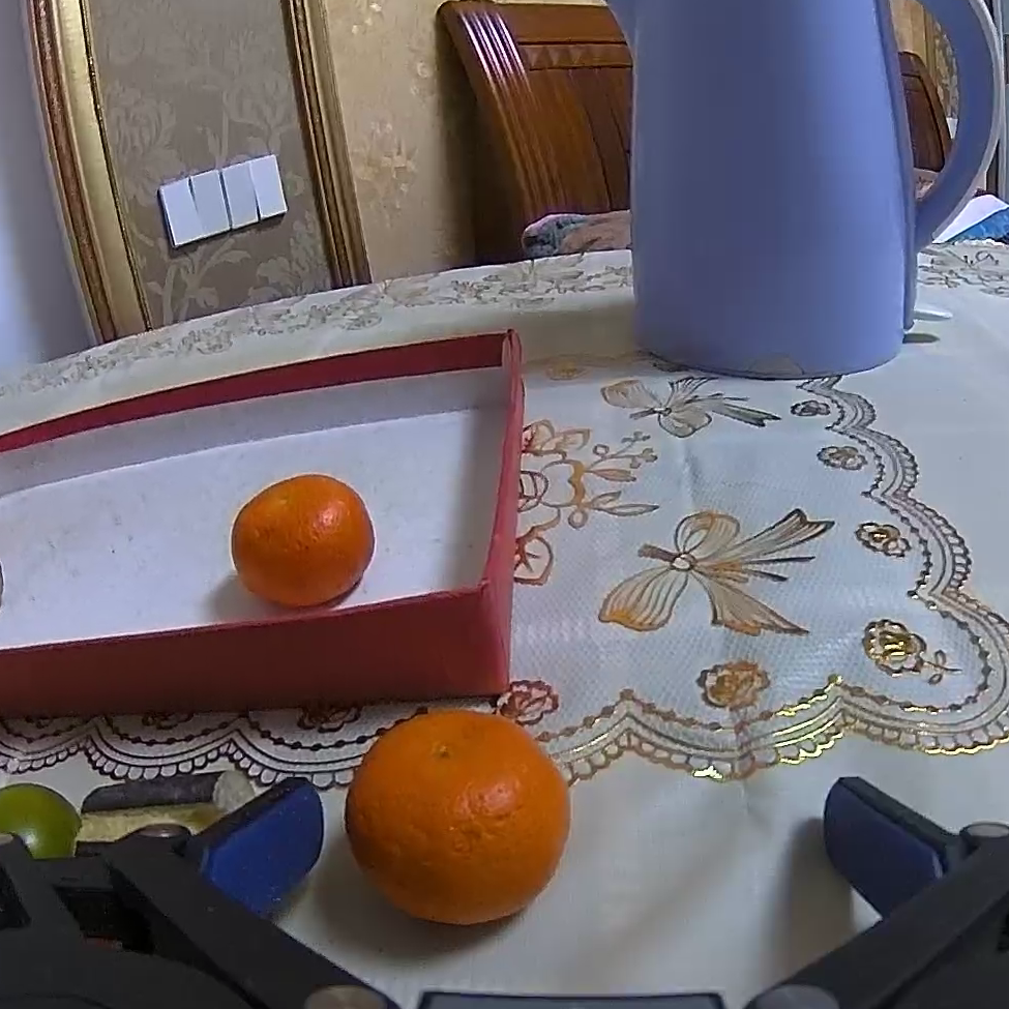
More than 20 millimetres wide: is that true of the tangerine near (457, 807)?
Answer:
yes
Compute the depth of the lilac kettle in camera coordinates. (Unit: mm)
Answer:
The depth of the lilac kettle is 314 millimetres.
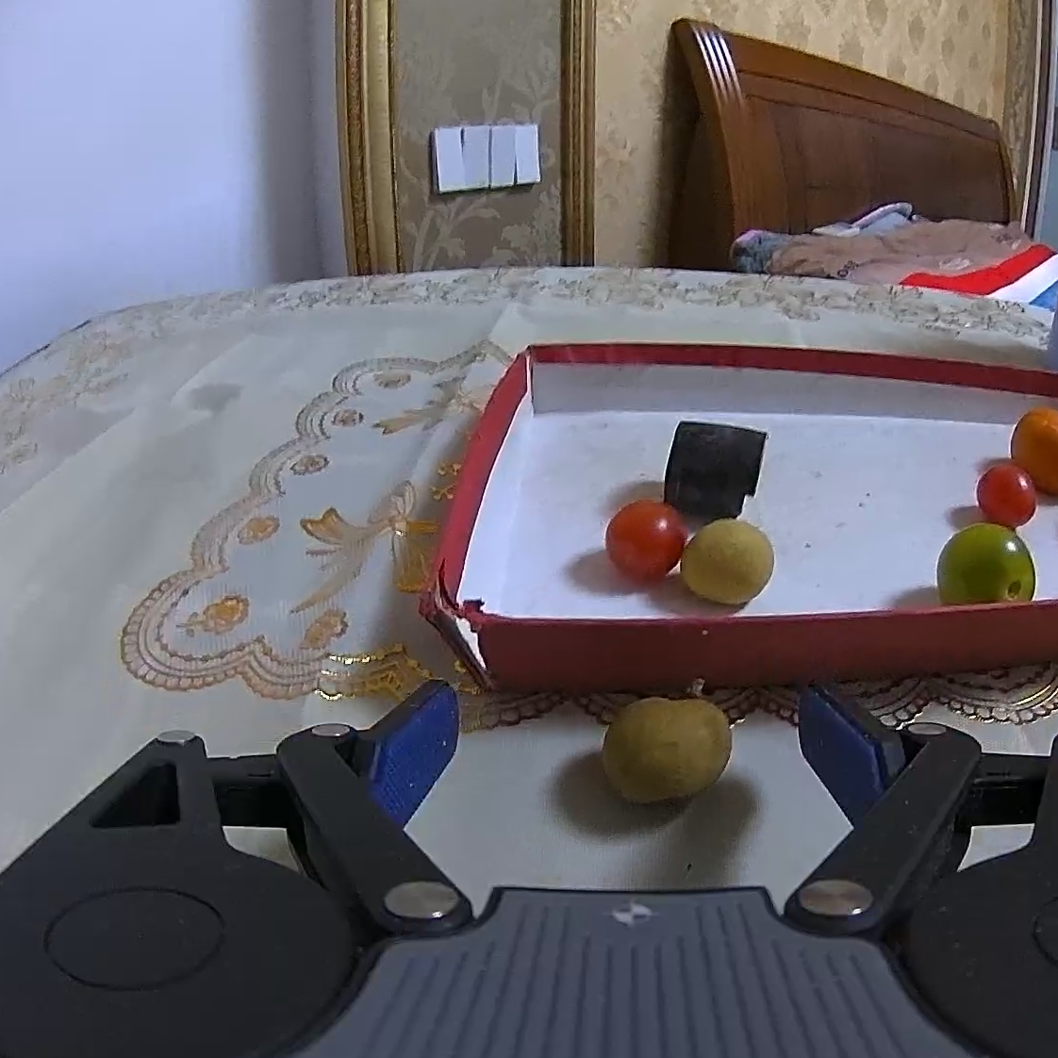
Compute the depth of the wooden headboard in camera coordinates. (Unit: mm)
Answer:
The depth of the wooden headboard is 1255 millimetres.
